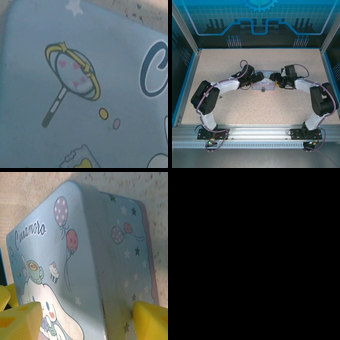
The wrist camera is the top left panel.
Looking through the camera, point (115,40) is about 9.6 cm away.
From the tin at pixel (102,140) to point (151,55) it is 3.9 cm.
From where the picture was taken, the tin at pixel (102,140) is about 8.9 cm away.
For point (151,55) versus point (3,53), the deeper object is point (151,55).
